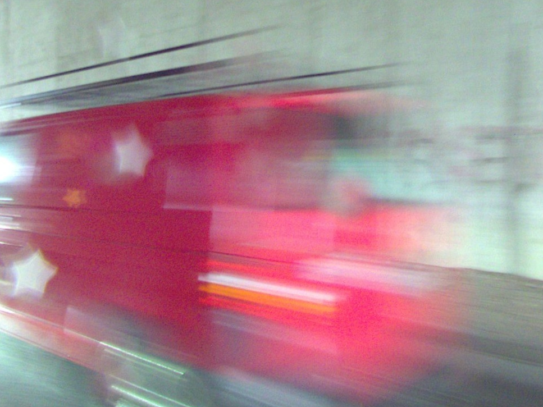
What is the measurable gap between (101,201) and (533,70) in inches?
208

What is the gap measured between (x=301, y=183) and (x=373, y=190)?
0.34m

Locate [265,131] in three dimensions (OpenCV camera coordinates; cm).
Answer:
(-2, -33, 259)

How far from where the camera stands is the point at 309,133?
2.44 meters

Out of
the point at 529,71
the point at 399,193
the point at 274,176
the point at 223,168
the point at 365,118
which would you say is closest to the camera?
the point at 399,193

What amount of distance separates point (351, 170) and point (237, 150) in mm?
636

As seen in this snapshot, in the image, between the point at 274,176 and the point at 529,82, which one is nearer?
the point at 274,176

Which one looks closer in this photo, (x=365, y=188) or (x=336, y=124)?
(x=365, y=188)

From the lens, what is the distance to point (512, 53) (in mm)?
6538

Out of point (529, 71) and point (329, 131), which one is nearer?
point (329, 131)

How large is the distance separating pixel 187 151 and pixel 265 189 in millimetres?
604

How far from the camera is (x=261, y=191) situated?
2.52m

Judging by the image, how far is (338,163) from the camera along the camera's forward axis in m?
2.31

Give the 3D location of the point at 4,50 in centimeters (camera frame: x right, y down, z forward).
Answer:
(-718, -402, 1463)

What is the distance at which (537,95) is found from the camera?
641 centimetres

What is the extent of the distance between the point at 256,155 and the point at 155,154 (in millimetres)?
743

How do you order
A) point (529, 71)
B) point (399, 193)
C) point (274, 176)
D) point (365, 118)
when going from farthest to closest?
point (529, 71) > point (274, 176) > point (365, 118) > point (399, 193)

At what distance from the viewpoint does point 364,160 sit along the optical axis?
7.35 ft

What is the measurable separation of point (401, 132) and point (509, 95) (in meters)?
5.05

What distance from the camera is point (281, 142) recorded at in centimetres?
253

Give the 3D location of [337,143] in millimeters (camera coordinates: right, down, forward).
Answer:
(279, -245, 2352)

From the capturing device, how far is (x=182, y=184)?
2884mm

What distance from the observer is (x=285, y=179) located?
8.06ft
